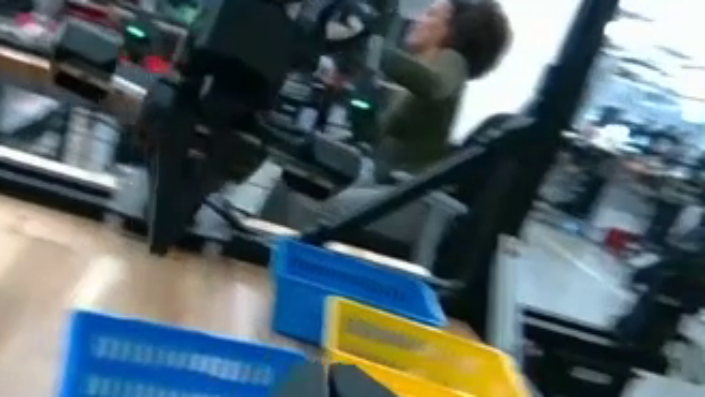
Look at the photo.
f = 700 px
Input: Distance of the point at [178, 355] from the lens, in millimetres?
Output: 423
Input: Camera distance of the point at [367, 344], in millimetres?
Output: 605
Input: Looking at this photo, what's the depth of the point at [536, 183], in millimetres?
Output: 820
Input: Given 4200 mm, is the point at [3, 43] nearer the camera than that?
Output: Yes
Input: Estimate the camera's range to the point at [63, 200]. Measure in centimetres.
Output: 73.2
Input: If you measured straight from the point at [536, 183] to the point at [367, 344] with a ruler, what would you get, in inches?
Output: 12.7
